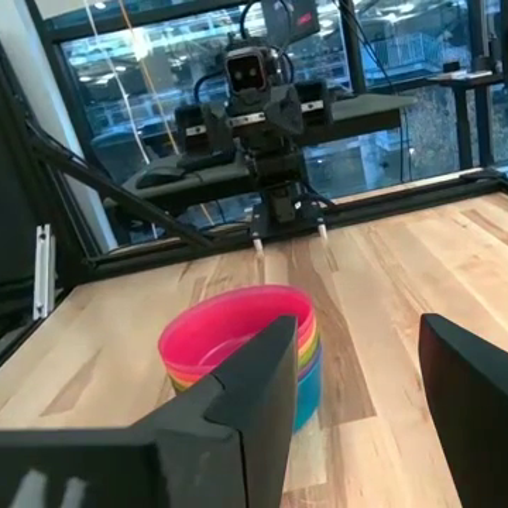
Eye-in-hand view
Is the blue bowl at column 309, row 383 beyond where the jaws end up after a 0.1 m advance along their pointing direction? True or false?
True
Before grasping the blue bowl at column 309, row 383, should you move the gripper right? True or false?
False
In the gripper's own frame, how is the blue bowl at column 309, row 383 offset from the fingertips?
Left by 0.019 m; down by 0.149 m; forward by 0.186 m
